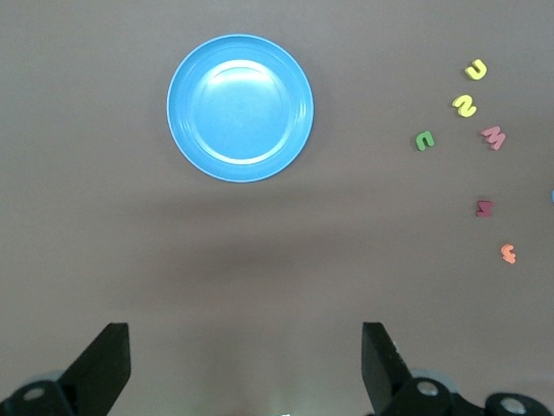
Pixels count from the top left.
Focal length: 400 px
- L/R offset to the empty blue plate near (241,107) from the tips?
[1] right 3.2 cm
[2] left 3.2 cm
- [2] left 3.2 cm
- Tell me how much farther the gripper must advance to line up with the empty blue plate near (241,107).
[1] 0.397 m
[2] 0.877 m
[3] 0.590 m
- [1] 0.397 m
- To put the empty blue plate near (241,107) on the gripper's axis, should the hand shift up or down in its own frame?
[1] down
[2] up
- [2] up
